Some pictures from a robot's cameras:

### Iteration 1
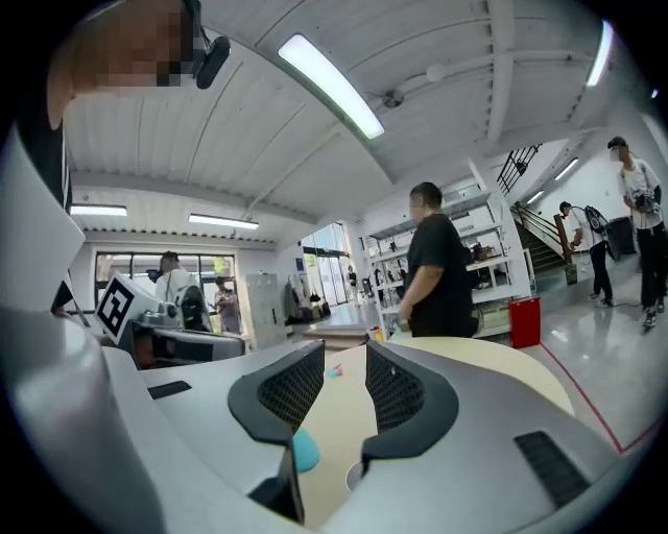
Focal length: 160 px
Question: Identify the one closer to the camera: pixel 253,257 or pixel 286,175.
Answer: pixel 286,175

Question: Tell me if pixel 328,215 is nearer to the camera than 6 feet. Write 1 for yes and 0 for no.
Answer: 0


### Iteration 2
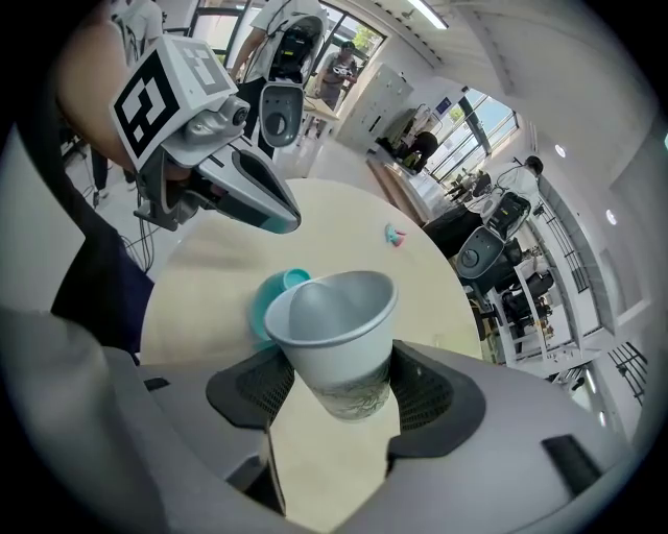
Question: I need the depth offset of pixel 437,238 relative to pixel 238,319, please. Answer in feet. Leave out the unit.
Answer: 3.5

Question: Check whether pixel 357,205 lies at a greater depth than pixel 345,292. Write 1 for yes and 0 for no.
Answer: 1

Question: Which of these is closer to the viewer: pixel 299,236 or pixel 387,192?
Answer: pixel 299,236


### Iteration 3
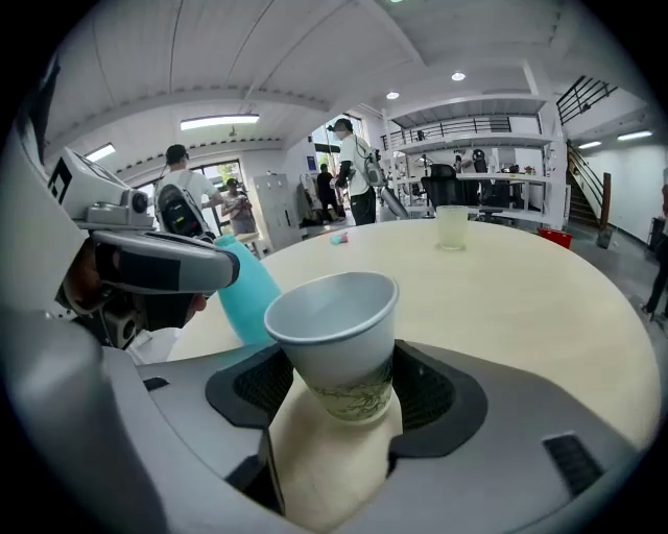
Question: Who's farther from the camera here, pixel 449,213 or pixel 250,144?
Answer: pixel 250,144

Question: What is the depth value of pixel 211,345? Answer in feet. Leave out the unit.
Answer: 0.6

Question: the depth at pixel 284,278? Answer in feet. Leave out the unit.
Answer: 1.2

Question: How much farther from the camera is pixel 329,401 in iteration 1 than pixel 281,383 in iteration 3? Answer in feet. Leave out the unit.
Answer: 1.2

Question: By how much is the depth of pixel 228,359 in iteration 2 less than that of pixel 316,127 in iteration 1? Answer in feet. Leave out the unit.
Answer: 4.1

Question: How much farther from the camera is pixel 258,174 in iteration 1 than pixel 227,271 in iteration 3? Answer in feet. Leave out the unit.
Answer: 6.0

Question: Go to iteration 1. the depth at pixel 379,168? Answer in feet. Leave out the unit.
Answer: 6.7

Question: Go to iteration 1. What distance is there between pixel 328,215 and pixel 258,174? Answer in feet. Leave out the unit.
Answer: 5.8

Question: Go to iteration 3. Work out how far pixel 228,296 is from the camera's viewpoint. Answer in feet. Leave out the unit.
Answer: 0.5

